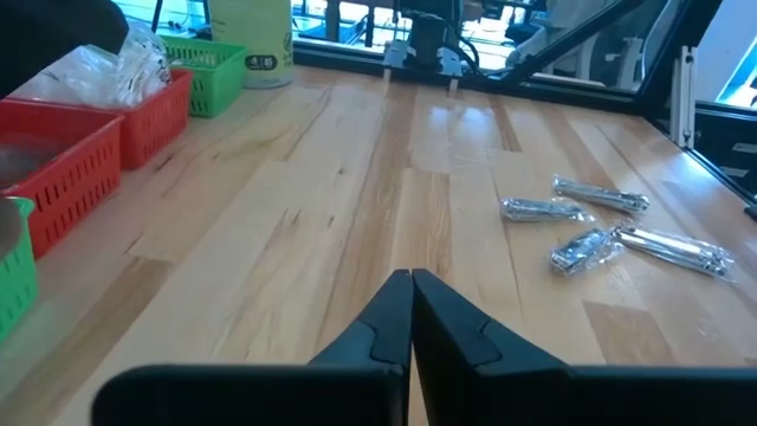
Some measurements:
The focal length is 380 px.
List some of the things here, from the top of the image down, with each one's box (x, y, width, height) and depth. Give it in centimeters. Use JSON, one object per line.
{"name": "yellow-green container", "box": [209, 0, 84, 89], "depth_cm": 47.3}
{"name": "green plastic basket", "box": [162, 37, 84, 80], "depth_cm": 39.5}
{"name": "red plastic basket", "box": [121, 70, 72, 99], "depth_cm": 31.6}
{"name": "red plastic basket", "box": [0, 101, 123, 157], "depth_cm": 24.0}
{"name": "clear plastic bag", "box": [552, 175, 99, 38], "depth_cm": 35.4}
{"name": "clear plastic bag", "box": [500, 199, 95, 23], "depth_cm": 32.5}
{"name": "clear plastic bag", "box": [614, 224, 121, 58], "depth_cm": 29.6}
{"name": "clear plastic bag", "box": [550, 228, 73, 48], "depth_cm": 29.7}

